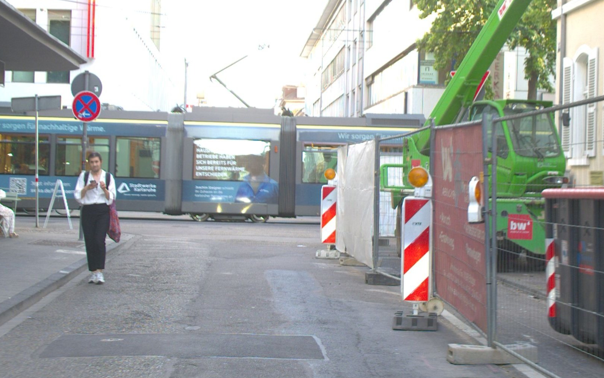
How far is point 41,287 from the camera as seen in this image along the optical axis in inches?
597

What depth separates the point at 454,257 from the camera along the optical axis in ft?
43.3

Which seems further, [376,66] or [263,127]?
[376,66]

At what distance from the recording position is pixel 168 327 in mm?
12027

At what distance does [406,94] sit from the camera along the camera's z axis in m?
55.1

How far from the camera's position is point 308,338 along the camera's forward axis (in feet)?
38.3

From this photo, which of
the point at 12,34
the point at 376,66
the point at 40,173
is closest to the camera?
the point at 12,34

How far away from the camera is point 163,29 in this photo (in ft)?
220

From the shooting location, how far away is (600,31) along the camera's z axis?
82.0 feet

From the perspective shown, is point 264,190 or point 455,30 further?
point 455,30

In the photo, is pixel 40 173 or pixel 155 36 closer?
pixel 40 173

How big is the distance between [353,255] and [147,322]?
11.0 metres

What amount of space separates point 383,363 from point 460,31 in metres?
36.4

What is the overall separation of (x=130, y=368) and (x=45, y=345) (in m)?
1.58

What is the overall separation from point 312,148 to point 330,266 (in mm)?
19028

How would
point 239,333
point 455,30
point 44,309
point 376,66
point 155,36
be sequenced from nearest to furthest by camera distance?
point 239,333, point 44,309, point 455,30, point 155,36, point 376,66

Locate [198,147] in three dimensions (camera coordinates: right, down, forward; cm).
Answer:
(-315, -126, 3908)

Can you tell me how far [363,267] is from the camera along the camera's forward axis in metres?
20.6

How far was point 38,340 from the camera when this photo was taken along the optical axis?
1128 centimetres

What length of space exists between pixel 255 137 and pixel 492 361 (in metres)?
29.1

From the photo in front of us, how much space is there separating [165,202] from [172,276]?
21142 millimetres

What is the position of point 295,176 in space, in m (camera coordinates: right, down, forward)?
(-0.19, -0.36, 39.03)

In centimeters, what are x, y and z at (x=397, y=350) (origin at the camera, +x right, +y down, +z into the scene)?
(83, 140, 1133)
